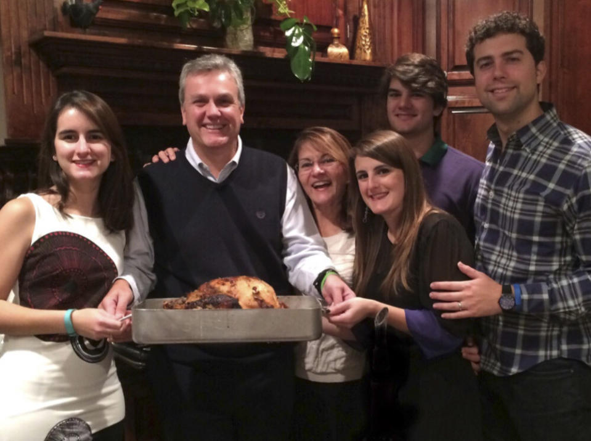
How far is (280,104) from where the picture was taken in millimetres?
3121

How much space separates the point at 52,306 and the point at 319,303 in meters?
0.68

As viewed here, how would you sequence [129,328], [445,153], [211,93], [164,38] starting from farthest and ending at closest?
1. [164,38]
2. [445,153]
3. [211,93]
4. [129,328]

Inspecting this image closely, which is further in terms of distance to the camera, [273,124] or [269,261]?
[273,124]

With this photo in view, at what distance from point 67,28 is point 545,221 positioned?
2033 millimetres

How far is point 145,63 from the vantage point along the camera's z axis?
261 centimetres

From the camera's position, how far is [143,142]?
2834mm

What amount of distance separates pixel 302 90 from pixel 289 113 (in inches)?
5.3

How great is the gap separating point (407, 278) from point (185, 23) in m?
1.64

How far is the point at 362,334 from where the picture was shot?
1.74 metres

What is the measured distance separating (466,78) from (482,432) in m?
2.13

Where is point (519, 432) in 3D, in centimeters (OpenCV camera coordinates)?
(62, 58, 163)

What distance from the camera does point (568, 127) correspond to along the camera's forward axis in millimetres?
1610

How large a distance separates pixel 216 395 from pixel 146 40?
64.7 inches

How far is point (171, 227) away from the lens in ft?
5.83

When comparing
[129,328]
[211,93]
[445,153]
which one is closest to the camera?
[129,328]

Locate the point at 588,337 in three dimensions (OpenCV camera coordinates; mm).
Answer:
(778, 309, 1570)

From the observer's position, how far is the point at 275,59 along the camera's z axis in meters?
2.88

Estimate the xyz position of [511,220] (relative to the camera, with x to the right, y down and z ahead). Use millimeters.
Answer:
(581, 0, 1596)

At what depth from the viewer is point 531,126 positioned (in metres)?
1.61

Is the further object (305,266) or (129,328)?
(305,266)

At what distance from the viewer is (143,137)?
2834mm

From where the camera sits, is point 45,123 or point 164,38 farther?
point 164,38
